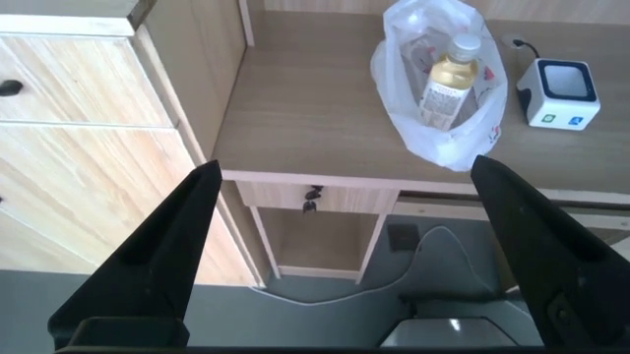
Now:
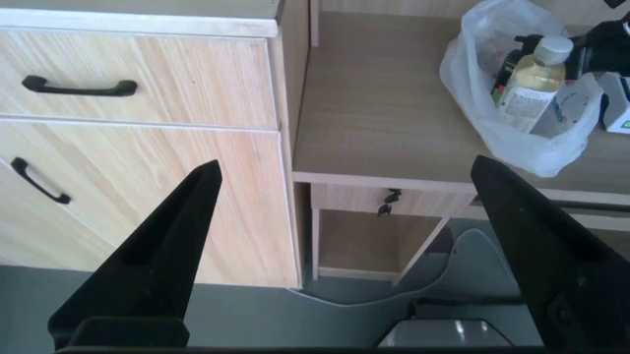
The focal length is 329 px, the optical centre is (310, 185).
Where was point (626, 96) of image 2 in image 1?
[544, 90]
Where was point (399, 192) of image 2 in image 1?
[320, 188]
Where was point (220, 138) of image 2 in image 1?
[123, 136]
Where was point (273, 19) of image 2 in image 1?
[125, 17]
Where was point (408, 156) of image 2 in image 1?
[327, 153]
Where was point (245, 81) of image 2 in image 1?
[124, 79]
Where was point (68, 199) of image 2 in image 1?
[2, 200]
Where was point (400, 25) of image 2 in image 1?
[341, 23]
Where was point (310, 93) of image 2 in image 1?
[240, 92]
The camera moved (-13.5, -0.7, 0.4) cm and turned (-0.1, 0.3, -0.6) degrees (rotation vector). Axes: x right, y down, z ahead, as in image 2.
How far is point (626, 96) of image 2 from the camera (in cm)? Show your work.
Same point in image 1: (544, 90)
Lens distortion: too large to triangulate
Estimated depth: about 53.5 cm
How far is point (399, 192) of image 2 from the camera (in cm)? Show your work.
Same point in image 1: (320, 188)
Lens distortion: small
With the camera's turn undone = (320, 188) rotated by (0.1, -0.3, 0.6) degrees = (318, 188)
Parallax in x = 318 - 399 = -81 px
Pixels from centre = 318 - 310 = 8 px
Depth = (focal length * move right - pixels from centre * move ahead) / parallax = (329 * (-13.5) - 8 * 0.4) / (-81) = (-4441.5 - 3.2) / (-81) = -4444.7 / (-81) = 54.9 cm
